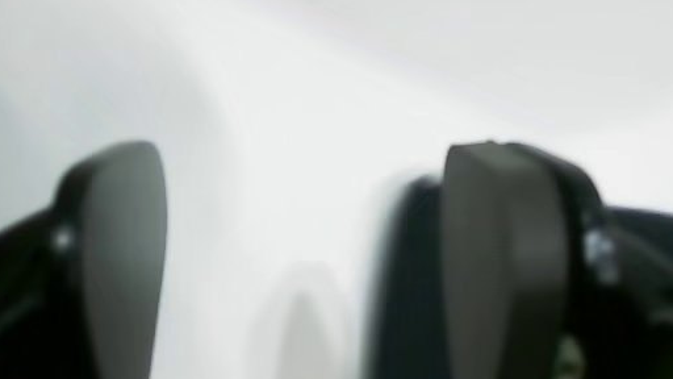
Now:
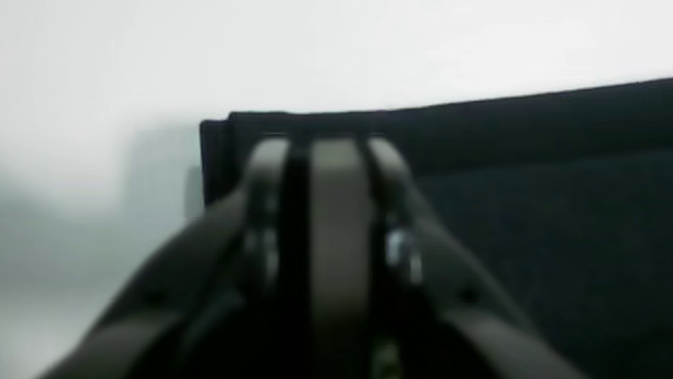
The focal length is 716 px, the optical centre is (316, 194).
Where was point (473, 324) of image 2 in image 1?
on the gripper
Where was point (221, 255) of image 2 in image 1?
on the gripper
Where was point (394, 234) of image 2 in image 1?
on the gripper
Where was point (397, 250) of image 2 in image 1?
on the gripper
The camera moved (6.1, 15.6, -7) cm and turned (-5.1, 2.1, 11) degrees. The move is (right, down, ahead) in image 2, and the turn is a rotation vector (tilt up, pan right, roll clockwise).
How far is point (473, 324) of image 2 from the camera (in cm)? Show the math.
In image 1: it moves with the camera, so can't triangulate
Estimated depth ~ 8.1 cm
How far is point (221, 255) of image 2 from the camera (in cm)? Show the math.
In image 1: it moves with the camera, so can't triangulate
Estimated depth ~ 9.3 cm
